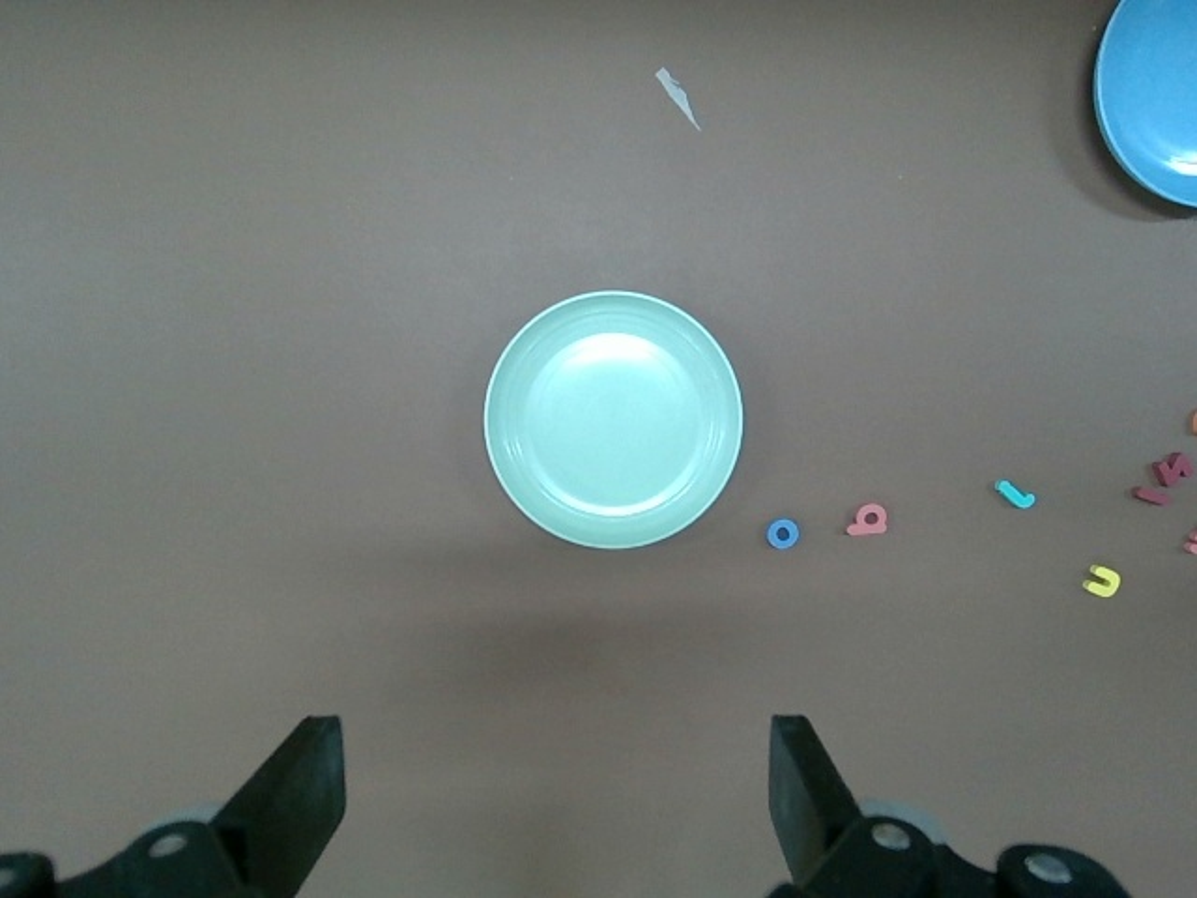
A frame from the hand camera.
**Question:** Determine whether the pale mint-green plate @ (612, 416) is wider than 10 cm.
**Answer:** Yes

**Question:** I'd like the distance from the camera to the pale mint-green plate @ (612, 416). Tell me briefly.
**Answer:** Somewhere near 57.4 cm.

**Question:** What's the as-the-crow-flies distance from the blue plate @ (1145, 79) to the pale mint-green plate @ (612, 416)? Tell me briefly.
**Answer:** Somewhere around 48.2 cm.

